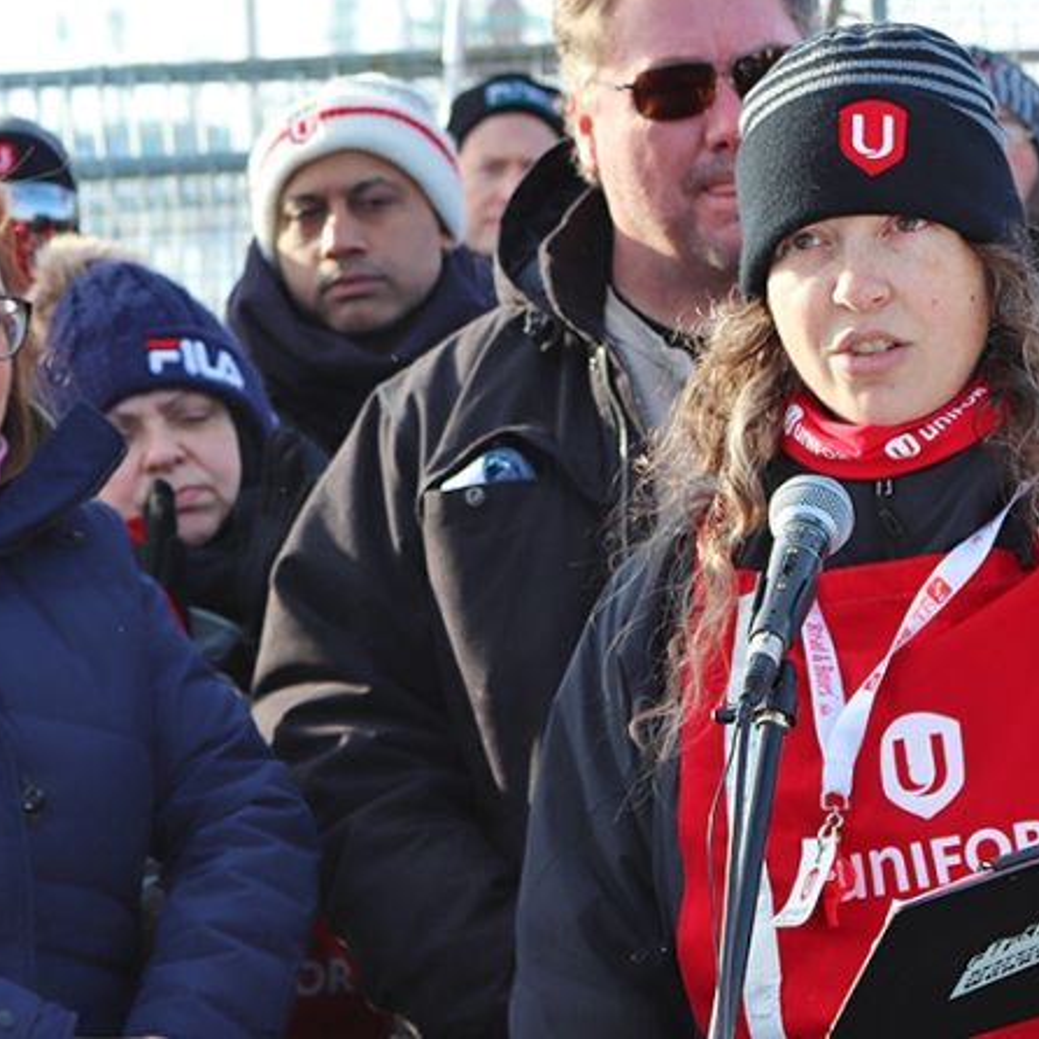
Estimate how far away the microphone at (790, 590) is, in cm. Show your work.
Edge pixels: (804, 474), (757, 710)
Physical size across the view ≈ 25.8 cm
Apparent size = √((804 - 757)² + (710 - 474)²) = 241 px
Focal length ≈ 2610 px
Depth = focal length × physical size / apparent size = 2610 × 25.8 / 241 = 279.4 cm
